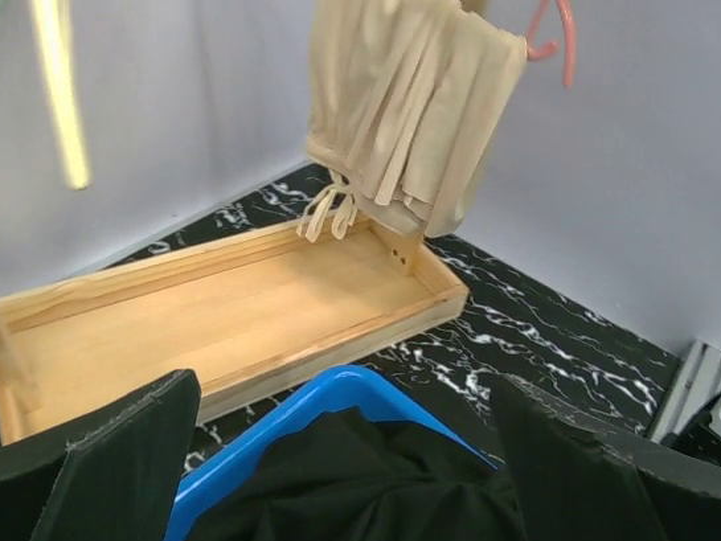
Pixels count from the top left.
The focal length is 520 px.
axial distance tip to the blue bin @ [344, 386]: 0.19 metres.
